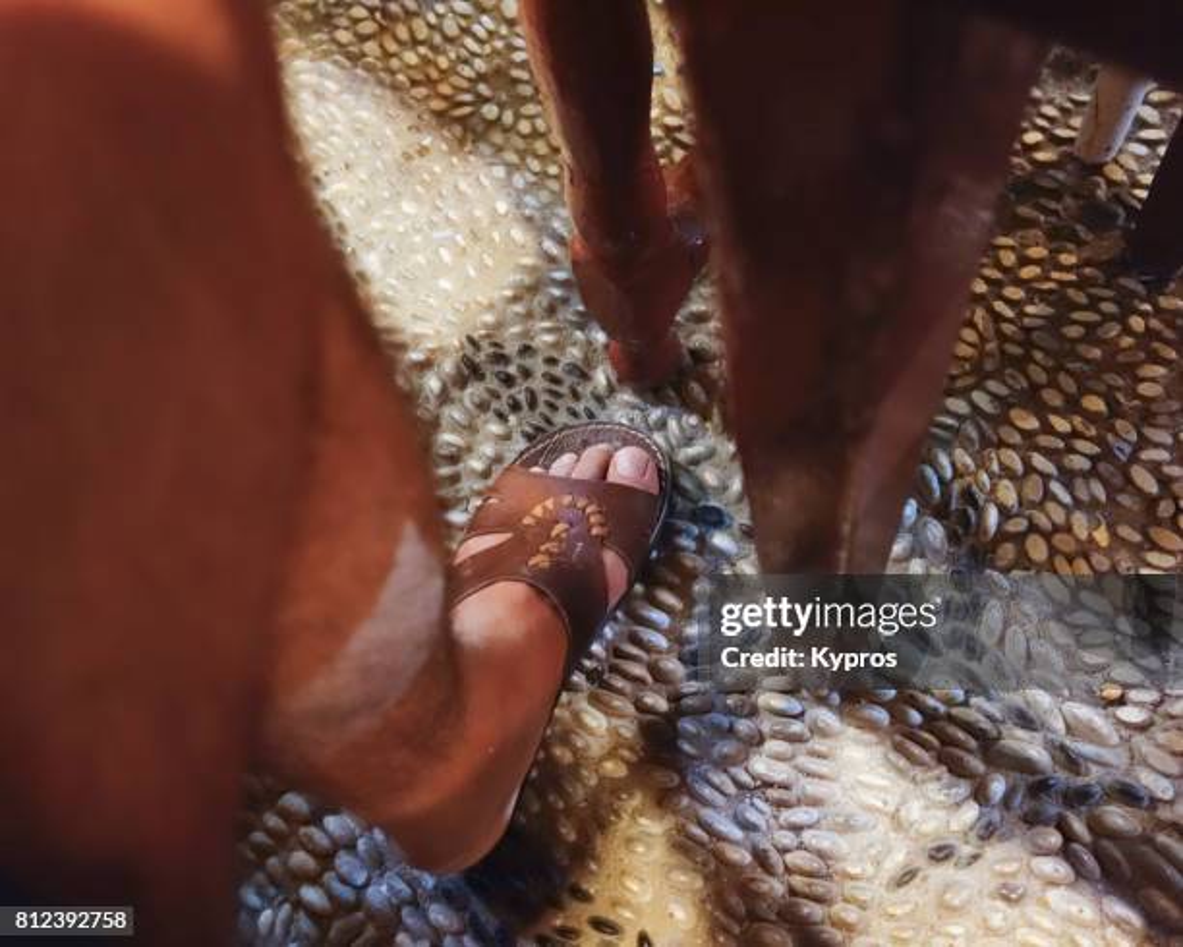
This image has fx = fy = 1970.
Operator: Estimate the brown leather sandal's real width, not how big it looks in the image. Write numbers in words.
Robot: Ninety-three millimetres
